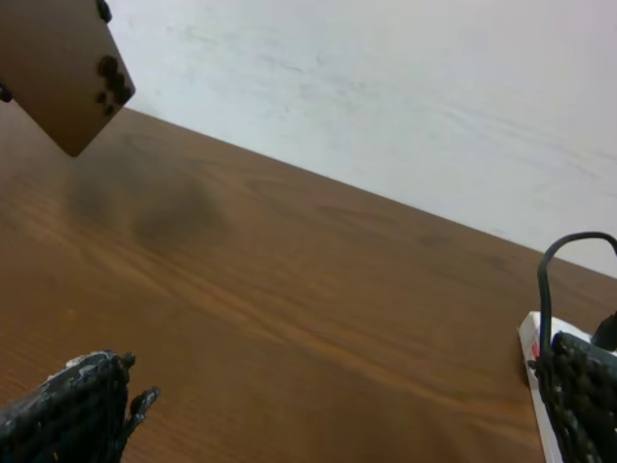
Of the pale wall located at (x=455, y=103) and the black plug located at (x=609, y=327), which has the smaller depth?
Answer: black plug
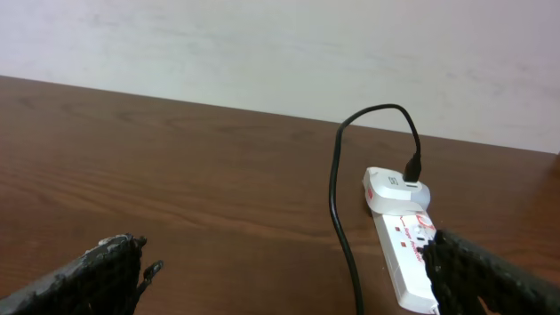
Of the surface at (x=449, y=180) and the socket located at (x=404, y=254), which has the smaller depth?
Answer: socket located at (x=404, y=254)
